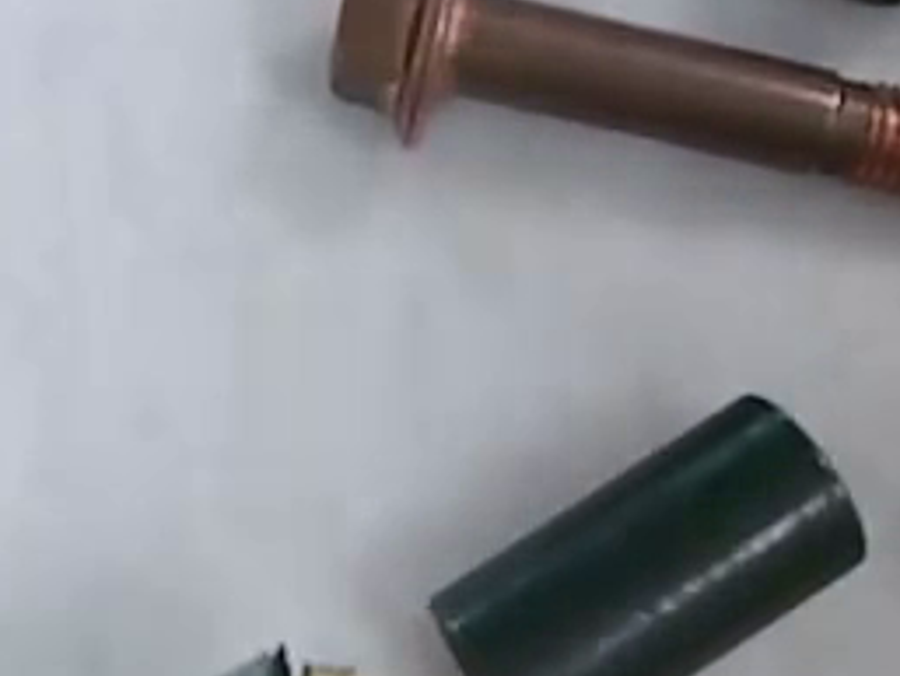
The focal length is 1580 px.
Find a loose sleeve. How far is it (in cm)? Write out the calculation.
Pixel: (646, 576)
Endpoints: (597, 492), (707, 662)
Apparent size = √((707 - 597)² + (662 - 492)²) = 202 px
Real size ≈ 1.8 cm
Distance from the camera = focal length × real size / apparent size = 1580 × 1.8 / 202 = 14.1 cm
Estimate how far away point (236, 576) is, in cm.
14.8
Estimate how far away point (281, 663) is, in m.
0.139
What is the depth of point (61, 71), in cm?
15.7
